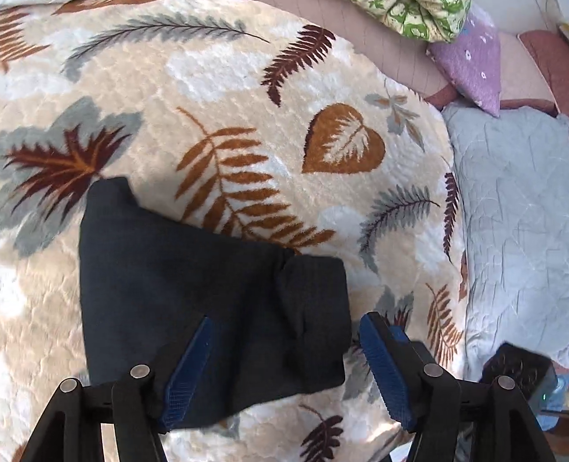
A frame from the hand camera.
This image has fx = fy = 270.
Question: What's the 3D distance the surface at (x=382, y=377) to the surface at (x=66, y=269) in metres?
Answer: approximately 0.224 metres

Question: Find the distance between the surface at (x=236, y=91) and the surface at (x=95, y=123). Report lengths in metres.
Answer: approximately 0.140 metres

Question: Please tell me the depth of the surface at (x=66, y=269) as seen from the camera. Report lengths in metres.
Answer: approximately 0.162 metres

Question: What's the distance to the surface at (x=382, y=377) from the camera position in metres?
Answer: approximately 0.082 metres

Question: Which one is closer up, the surface at (x=492, y=103) or the surface at (x=153, y=32)?
Answer: the surface at (x=153, y=32)

Question: depth of the surface at (x=95, y=123)
Report lengths in metres.
Answer: approximately 0.186 metres

Question: What is the distance between the camera and the surface at (x=236, y=91) in metres?
Answer: approximately 0.244 metres

Question: How long would a straight line from the surface at (x=492, y=103) to the surface at (x=153, y=32) be in metres?
Answer: approximately 0.618 metres

